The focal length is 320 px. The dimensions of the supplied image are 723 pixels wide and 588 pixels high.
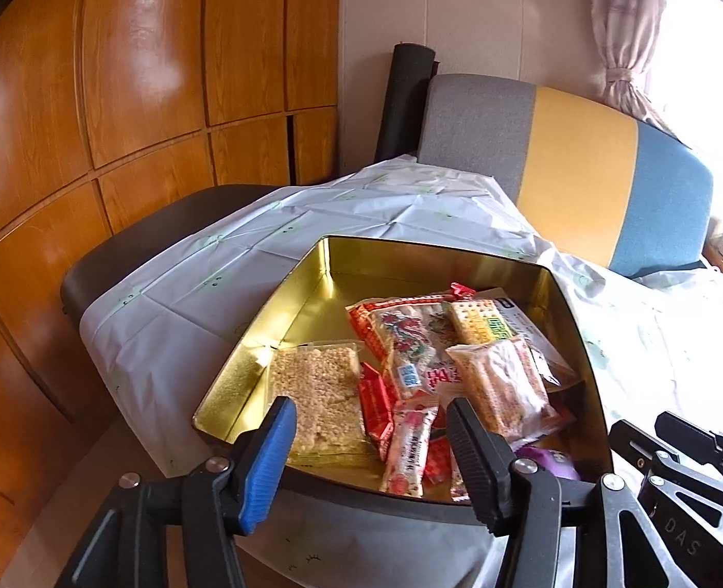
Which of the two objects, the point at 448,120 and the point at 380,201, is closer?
the point at 380,201

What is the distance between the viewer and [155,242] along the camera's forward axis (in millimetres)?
521

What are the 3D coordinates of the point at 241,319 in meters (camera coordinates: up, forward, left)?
(-0.027, 0.333, 0.133)

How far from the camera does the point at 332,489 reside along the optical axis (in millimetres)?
148

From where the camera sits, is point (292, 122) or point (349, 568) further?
point (292, 122)

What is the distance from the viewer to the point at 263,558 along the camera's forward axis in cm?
15.3

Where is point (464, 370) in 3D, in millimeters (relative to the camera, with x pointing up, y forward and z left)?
(-54, 213, -73)

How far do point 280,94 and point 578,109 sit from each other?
3.398 feet

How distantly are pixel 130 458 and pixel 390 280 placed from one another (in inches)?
35.38

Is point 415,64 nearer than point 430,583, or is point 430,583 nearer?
point 430,583

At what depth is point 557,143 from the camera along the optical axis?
2.573ft

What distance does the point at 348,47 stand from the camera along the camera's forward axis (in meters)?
1.143

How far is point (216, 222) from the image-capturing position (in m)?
0.568

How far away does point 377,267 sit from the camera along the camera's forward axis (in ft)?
1.259

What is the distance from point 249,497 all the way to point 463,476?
0.063 metres

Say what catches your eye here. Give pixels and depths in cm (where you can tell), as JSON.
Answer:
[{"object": "purple packet", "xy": [548, 462]}, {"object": "dark seat", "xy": [131, 248], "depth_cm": 51.2}, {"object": "gold tin", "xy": [280, 315], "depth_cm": 29.7}]

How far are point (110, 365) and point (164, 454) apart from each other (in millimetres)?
153

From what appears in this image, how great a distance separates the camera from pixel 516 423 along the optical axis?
0.185 metres
